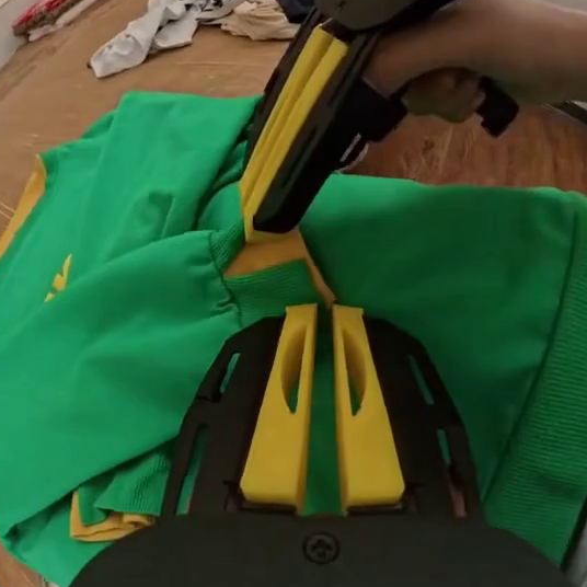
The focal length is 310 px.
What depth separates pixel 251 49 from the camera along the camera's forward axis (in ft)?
1.374

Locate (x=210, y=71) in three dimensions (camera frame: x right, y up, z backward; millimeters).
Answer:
(-135, 340, -402)

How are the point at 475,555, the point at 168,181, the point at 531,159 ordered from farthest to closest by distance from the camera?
the point at 531,159 → the point at 168,181 → the point at 475,555

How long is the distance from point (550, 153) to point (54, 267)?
1602 millimetres

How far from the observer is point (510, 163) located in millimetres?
935

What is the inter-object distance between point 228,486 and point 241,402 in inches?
0.97

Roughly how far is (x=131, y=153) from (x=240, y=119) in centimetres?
13.1

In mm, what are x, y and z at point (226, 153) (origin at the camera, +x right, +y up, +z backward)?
(-63, 126, -263)

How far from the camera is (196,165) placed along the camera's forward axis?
0.257 metres

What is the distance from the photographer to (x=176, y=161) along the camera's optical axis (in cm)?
27.0

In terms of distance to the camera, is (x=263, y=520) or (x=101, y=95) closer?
(x=263, y=520)

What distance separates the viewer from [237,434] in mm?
73

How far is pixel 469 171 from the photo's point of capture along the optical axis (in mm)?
928

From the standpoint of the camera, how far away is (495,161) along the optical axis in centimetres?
94.0

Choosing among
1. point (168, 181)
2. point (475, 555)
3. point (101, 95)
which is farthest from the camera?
point (101, 95)

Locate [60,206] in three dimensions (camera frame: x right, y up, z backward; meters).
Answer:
(-0.288, 0.108, -0.316)

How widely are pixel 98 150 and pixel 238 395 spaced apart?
1.339 ft

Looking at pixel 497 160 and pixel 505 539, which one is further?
pixel 497 160

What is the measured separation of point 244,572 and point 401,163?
1.102 m

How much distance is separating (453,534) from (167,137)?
370 millimetres

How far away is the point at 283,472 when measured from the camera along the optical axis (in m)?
0.064

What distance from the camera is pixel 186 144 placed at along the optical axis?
279mm

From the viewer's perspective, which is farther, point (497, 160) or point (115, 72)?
point (497, 160)
